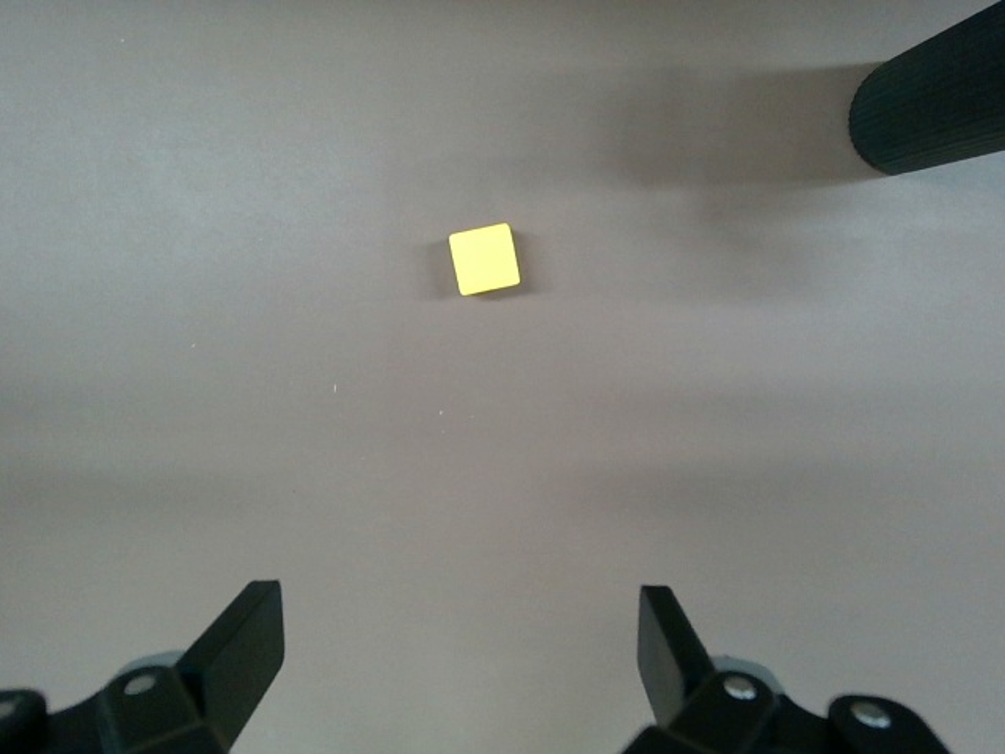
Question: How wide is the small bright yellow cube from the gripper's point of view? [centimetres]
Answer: 4.9

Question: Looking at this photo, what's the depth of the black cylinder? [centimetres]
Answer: 41.5

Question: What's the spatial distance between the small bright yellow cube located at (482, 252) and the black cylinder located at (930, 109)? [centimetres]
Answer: 33.0

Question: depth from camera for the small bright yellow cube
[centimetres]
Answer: 48.6

